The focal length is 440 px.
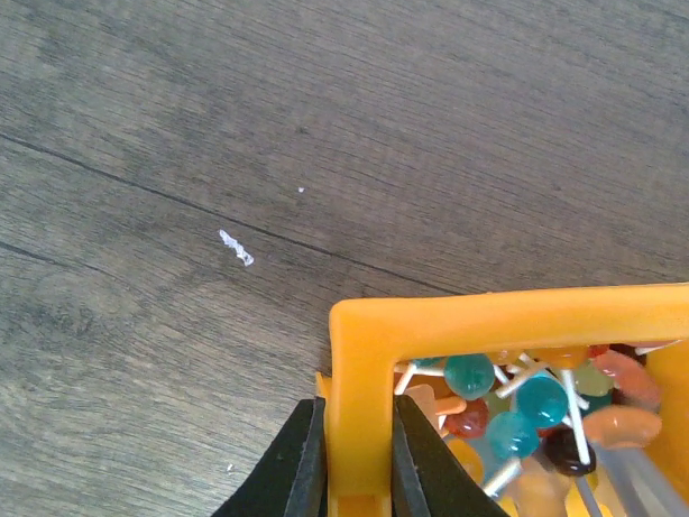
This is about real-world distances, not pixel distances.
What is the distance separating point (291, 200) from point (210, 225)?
0.092ft

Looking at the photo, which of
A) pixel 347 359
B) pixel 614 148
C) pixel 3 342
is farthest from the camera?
pixel 614 148

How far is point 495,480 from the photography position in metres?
0.128

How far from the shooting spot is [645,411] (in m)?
0.130

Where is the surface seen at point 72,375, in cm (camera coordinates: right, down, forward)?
(-8.7, 3.7, 14.1)

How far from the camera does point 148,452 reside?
14.2 cm

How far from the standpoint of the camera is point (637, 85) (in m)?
0.165

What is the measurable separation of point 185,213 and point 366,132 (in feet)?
0.220

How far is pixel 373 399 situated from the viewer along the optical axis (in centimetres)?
7.3

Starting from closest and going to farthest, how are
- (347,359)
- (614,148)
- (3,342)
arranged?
(347,359)
(3,342)
(614,148)

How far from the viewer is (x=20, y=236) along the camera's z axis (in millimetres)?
141

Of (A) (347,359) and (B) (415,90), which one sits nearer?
(A) (347,359)

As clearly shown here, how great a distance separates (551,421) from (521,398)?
0.011m

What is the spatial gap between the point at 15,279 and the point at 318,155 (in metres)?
0.105

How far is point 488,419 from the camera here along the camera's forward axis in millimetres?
129

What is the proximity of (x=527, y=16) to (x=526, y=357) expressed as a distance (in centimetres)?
12.5

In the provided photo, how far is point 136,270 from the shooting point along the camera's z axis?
0.472 ft

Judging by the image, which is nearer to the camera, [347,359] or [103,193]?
[347,359]

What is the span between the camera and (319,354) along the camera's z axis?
0.487ft

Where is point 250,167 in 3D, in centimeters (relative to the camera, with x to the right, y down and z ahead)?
(-3.1, -3.1, 14.9)

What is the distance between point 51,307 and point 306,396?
8.7 cm

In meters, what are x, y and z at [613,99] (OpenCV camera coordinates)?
(0.102, -0.060, 0.163)
